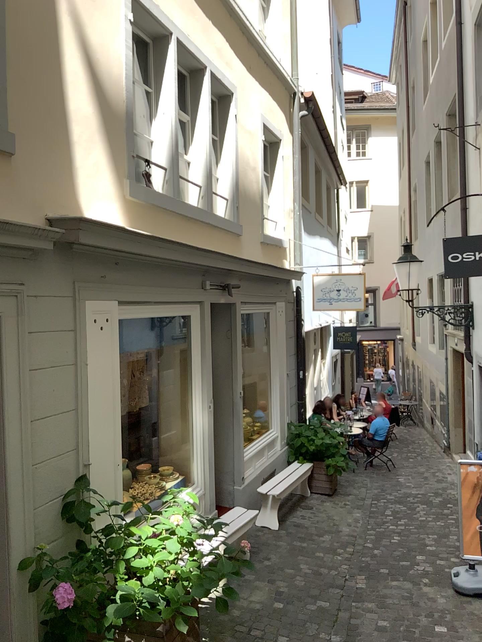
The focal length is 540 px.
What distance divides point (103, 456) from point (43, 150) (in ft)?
7.08

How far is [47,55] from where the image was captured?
338 centimetres

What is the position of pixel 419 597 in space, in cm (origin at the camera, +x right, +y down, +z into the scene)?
(152, 238, 459)

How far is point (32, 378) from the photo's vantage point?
127 inches

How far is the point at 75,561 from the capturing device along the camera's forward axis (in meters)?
3.23

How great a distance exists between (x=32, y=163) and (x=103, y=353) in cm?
141

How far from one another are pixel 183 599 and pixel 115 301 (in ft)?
6.97

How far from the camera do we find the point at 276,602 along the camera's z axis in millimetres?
4504

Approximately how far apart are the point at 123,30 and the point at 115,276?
1948mm

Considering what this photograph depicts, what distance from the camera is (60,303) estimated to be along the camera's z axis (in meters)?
3.47

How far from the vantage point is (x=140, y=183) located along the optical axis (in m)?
4.47

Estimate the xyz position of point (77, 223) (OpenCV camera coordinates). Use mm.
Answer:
(-1046, -612, 3412)

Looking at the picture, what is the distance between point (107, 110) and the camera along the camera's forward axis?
4.05 metres

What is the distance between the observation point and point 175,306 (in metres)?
4.91

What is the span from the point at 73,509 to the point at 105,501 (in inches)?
9.5

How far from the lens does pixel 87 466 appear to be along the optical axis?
3764 millimetres

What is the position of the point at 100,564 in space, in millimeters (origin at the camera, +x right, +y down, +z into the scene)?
(-848, 1470, 3209)
